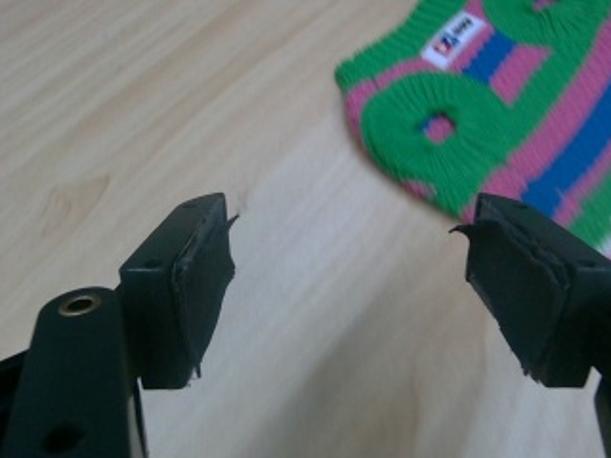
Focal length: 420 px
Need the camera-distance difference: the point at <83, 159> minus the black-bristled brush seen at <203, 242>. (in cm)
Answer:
not found
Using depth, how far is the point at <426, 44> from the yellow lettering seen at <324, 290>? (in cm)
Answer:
not in view
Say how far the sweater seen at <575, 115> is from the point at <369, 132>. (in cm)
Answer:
about 9.2 cm
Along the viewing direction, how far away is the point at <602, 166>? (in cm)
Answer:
about 16.6 cm
